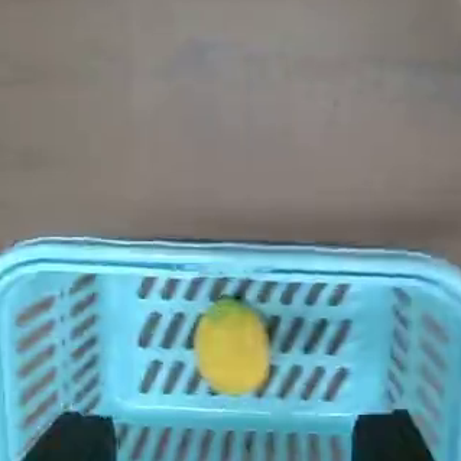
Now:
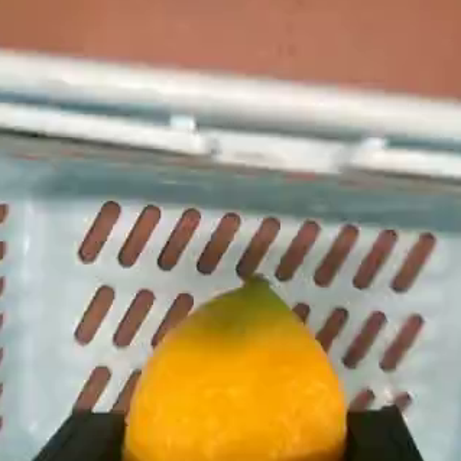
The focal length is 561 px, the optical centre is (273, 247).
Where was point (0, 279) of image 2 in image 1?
[94, 313]
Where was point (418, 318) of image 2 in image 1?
[348, 321]
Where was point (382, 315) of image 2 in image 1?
[325, 320]
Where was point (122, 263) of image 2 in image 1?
[163, 299]
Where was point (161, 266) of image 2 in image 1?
[186, 299]
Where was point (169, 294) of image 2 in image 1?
[194, 314]
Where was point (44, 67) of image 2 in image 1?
[128, 253]
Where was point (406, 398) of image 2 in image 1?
[345, 370]
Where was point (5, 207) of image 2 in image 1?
[94, 275]
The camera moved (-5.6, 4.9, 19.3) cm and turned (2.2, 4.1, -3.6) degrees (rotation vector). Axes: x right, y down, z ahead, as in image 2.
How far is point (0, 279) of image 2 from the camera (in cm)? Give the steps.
In image 1: (94, 313)
Lens distortion: small
Without the rotation = (94, 313) rotated by (-2.2, -4.1, 3.6) degrees = (43, 324)
Parallax in y = 324 − 279 = 45 px
Pixels from centre = 324 − 247 = 77 px
Depth = (focal length × move down − pixels from centre × move ahead) / parallax = (561 × 4.9 − 77 × 19.3) / 45 = (2748.9 − 1486.1) / 45 = 1262.8 / 45 = 28.1 cm
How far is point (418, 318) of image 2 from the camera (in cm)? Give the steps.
In image 1: (348, 321)
Lens distortion: small
Without the rotation = (348, 321) rotated by (-2.2, -4.1, 3.6) degrees = (302, 346)
Parallax in x = 302 − 418 = -116 px
Pixels from centre = 302 − 273 = 29 px
Depth = (focal length × move right − pixels from centre × move ahead) / parallax = (561 × (-5.6) − 29 × 19.3) / (-116) = (-3141.6 − 559.7) / (-116) = -3701.3 / (-116) = 31.9 cm
